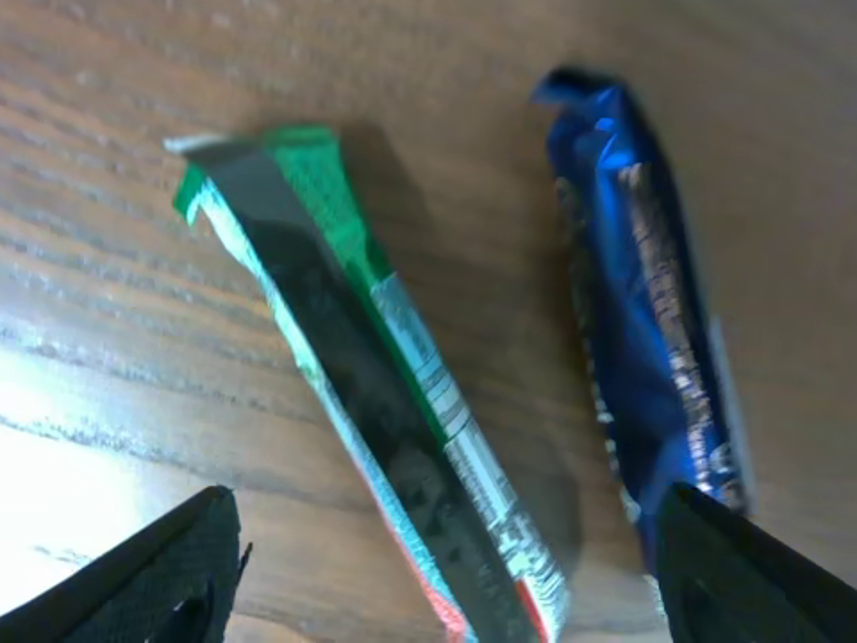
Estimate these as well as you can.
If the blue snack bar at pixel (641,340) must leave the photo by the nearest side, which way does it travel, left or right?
Right

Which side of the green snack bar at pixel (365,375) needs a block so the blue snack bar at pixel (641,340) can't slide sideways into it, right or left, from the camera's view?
Right

